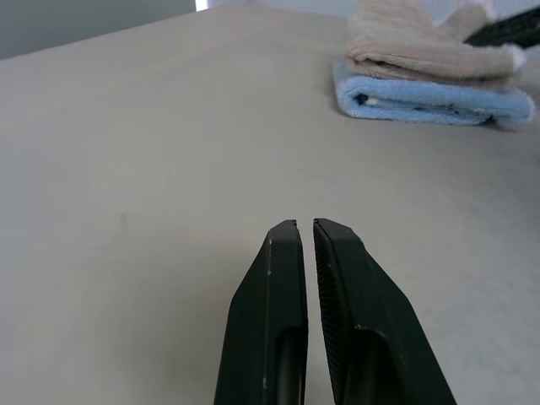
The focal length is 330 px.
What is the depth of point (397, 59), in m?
0.292
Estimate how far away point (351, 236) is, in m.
0.080
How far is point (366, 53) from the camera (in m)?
0.295
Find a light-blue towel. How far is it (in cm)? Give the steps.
Location: (364, 97)
Opposite edges: (335, 85), (531, 120)
Span in the image = √((531 - 335)² + (120 - 85)²) = 199 px
Real span ≈ 17.8 cm
Distance from the camera = focal length × real span / span in the image = 330 × 17.8 / 199 = 29.5 cm
